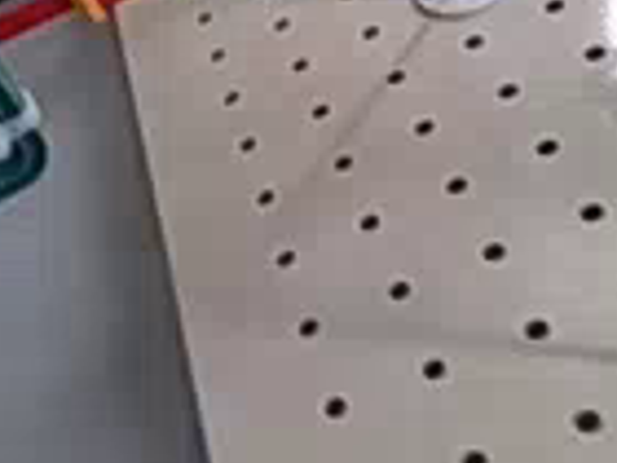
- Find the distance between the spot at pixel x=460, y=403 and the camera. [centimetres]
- roughly 26.5 centimetres
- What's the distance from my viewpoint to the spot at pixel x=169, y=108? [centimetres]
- roughly 38.0 centimetres
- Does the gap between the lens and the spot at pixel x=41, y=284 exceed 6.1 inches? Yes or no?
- yes
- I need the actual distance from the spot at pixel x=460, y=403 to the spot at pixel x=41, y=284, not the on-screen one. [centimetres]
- roughly 19.1 centimetres
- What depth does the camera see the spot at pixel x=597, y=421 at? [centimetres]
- roughly 25.4 centimetres
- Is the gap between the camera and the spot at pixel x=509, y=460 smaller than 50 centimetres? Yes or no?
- yes
